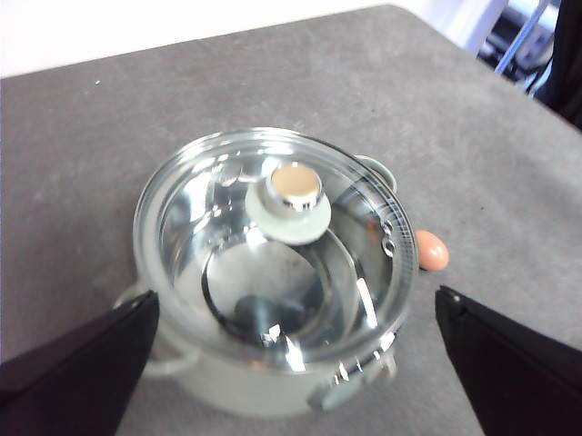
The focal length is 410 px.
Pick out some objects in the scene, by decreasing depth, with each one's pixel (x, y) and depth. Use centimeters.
- brown egg: [433, 253], 51.0 cm
- pot with glass lid: [281, 264], 45.1 cm

